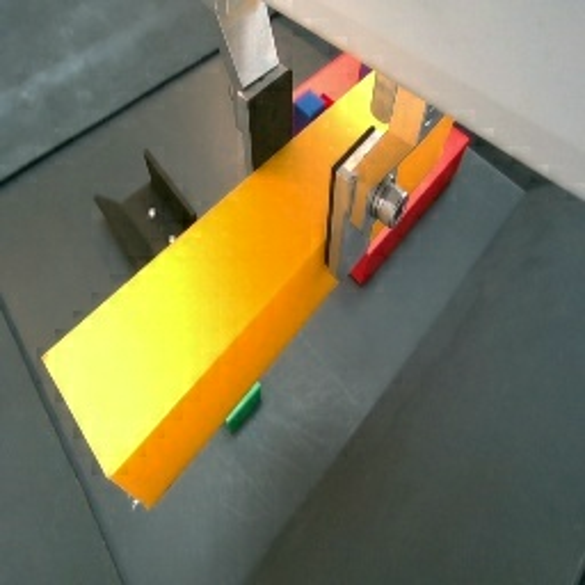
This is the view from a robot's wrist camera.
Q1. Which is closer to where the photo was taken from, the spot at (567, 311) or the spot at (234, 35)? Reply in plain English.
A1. The spot at (234, 35) is in front.

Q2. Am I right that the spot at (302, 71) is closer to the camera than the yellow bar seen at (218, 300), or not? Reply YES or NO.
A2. NO

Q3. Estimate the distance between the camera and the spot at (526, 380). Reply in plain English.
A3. I'd say 30.2 cm.

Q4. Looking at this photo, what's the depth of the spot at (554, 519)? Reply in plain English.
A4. Around 21.7 cm.

